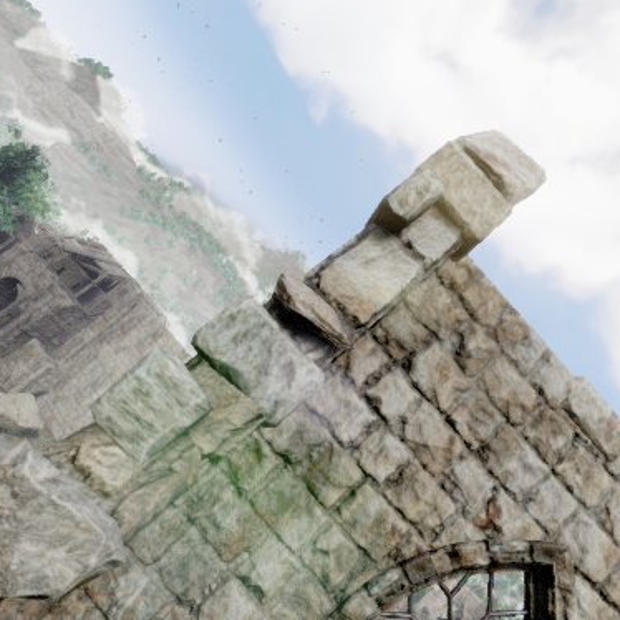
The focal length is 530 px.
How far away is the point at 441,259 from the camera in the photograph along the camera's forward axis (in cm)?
313

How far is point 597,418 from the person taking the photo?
458 cm

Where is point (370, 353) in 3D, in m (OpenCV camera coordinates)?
(0.54, 0.39, 4.52)

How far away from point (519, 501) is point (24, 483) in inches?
158

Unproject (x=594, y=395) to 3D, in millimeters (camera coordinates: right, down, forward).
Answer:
(2621, 790, 4626)

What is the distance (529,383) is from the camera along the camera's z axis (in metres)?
4.61

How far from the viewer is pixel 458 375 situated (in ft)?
15.0

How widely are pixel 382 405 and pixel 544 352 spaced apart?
5.32 ft

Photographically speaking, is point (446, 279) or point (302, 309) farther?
point (446, 279)

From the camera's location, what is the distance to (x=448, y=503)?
431cm

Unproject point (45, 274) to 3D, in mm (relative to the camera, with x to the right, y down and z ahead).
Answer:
(-19788, -2569, 42350)

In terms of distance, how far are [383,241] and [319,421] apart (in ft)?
6.21

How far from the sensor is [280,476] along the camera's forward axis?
423cm

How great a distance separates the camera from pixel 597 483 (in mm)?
4478

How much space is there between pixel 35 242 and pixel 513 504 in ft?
192

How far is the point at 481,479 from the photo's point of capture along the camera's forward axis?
438cm

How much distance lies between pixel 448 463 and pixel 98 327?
1499 inches

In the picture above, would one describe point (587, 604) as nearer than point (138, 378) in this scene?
No

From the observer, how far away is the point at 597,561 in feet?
14.2

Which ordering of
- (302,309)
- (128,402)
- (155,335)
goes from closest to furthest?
1. (128,402)
2. (302,309)
3. (155,335)

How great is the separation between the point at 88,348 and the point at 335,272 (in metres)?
39.0

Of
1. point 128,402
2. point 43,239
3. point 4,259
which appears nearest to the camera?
point 128,402

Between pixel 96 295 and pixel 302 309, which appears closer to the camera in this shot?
pixel 302 309
